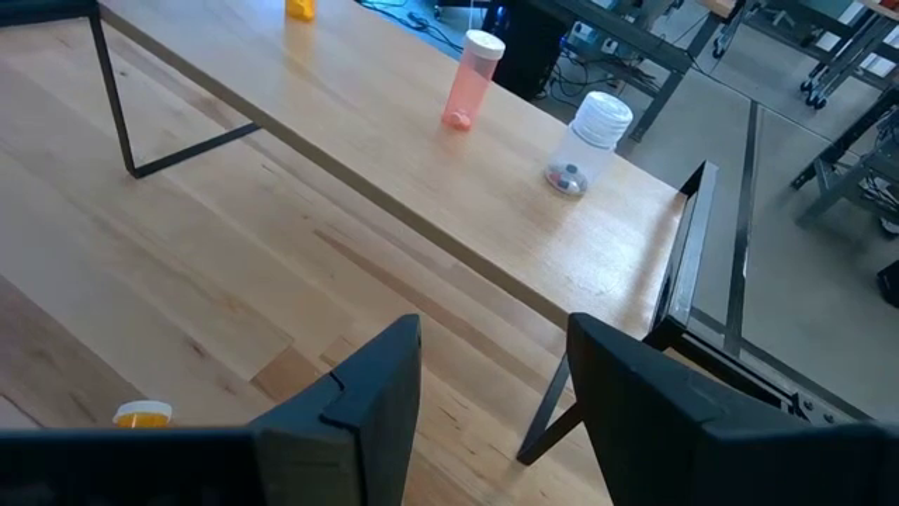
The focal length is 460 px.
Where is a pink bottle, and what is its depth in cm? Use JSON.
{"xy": [485, 48], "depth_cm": 28.2}
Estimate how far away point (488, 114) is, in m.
0.356
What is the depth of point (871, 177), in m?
2.854
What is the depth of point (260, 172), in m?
0.446
